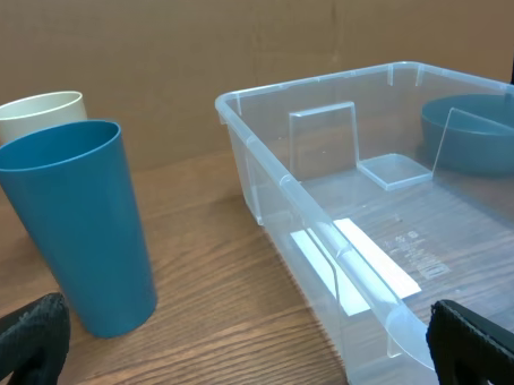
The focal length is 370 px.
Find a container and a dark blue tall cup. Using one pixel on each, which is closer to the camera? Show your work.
Container: pixel (402, 231), depth: about 38.7 cm
Dark blue tall cup: pixel (60, 169), depth: about 22.9 cm
Compare the depths: 22.9 < 38.7
Answer: dark blue tall cup
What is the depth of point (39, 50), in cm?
48.5
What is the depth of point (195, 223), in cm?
45.3
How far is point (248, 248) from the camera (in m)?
0.40
